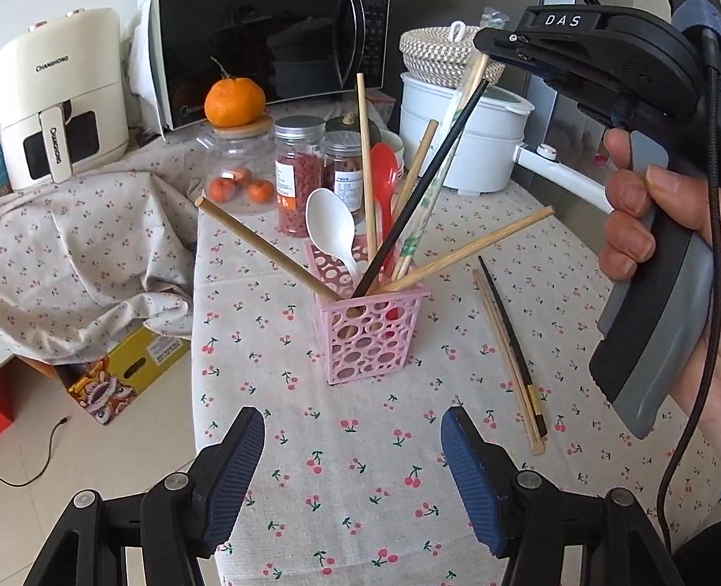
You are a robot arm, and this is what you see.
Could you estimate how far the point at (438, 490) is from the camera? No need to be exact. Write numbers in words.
Twenty-two centimetres
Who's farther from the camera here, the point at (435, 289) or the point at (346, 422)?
The point at (435, 289)
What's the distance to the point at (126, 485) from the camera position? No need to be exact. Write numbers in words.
Forty-three centimetres
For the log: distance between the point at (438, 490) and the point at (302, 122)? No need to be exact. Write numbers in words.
Thirty-eight centimetres
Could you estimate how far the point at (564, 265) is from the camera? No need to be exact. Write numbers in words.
Forty-four centimetres
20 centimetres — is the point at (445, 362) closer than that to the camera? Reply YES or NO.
NO
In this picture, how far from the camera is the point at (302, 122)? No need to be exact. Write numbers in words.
Thirty-five centimetres
